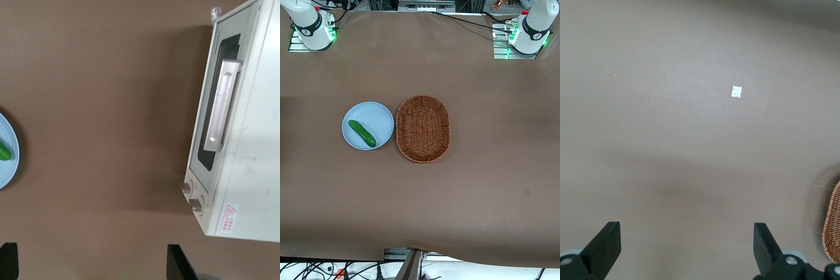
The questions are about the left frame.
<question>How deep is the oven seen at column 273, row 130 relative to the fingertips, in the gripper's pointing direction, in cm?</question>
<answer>Approx. 21.6 centimeters.</answer>
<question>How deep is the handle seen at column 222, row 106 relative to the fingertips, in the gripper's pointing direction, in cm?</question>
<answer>Approx. 22.8 centimeters.</answer>
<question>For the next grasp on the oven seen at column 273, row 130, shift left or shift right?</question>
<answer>right</answer>
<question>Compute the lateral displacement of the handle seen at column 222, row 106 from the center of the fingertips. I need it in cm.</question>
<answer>Around 16.8 centimeters to the right.</answer>
